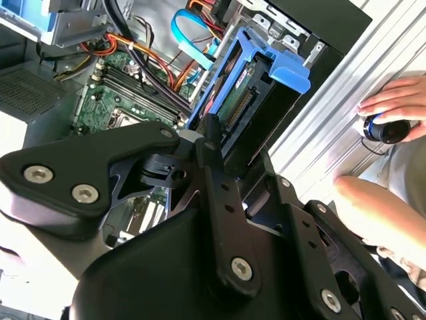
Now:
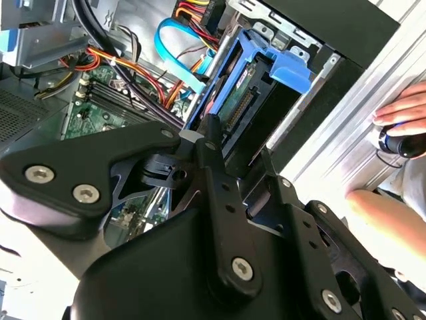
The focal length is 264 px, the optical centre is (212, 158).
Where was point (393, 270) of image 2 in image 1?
[373, 246]
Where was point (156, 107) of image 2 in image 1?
[166, 89]
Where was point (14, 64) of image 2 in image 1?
[50, 43]
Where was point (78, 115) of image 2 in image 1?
[92, 97]
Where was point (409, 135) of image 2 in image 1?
[390, 121]
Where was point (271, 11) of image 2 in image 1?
[268, 5]
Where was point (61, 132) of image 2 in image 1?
[75, 113]
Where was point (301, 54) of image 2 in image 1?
[292, 42]
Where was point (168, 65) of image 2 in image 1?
[182, 46]
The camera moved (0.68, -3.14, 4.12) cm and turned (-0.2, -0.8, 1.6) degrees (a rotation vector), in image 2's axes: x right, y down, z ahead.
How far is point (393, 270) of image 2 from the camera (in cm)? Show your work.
Same point in image 1: (373, 246)
Lens distortion: small
Corrected for the turn = (373, 246) rotated by (0.2, 0.8, -1.6) degrees = (380, 241)
Parallax in y = 241 - 270 = -29 px
Pixels from centre = 241 - 158 = 83 px
Depth = (focal length · move down - pixels from centre · move ahead) / parallax = (264 · (-3.14) - 83 · 4.12) / (-29) = (-828.96 - 341.96) / (-29) = -1170.92 / (-29) = 40.4 cm
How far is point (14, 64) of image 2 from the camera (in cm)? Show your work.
Same point in image 1: (50, 43)
Lens distortion: small
Corrected for the turn = (50, 43) rotated by (0.2, 0.8, -1.6) degrees = (52, 47)
Parallax in x = 52 - 14 = 38 px
Pixels from centre = 52 - 212 = -160 px
Depth = (focal length · move right - pixels from centre · move ahead) / parallax = (264 · 0.68 - (-160) · 4.12) / 38 = (179.52 - (-659.2)) / 38 = 838.72 / 38 = 22.1 cm
